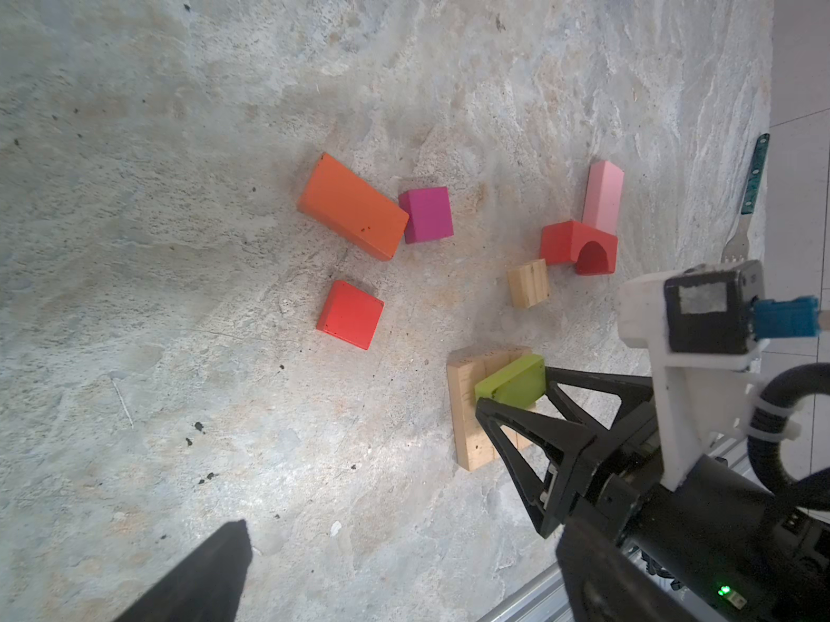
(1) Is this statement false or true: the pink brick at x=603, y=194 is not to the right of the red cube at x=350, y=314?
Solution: false
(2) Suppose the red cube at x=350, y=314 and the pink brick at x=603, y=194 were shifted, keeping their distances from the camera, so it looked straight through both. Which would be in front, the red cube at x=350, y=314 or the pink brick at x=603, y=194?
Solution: the red cube
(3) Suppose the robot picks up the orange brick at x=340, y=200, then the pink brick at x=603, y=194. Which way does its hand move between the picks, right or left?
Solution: right
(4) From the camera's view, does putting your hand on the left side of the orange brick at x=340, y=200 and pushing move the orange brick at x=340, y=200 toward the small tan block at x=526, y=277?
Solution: yes
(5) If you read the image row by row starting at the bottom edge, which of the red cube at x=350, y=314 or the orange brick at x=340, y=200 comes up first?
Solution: the red cube
